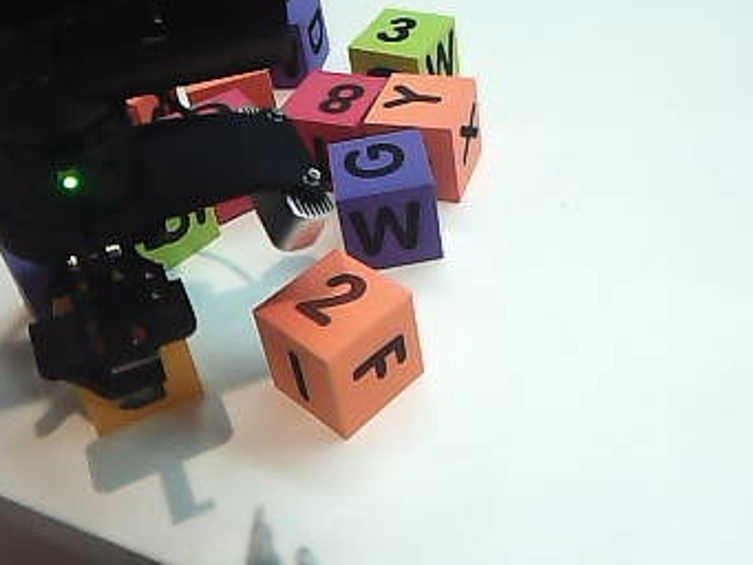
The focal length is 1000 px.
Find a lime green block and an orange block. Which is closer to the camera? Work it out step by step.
Lime green block: at (414, 43), depth ≈ 60.6 cm
Orange block: at (338, 334), depth ≈ 41.8 cm
Compare the depths: 41.8 < 60.6
Closer to the camera: orange block
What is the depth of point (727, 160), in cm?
55.6
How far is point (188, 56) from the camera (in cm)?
33.5
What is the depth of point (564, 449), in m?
0.419
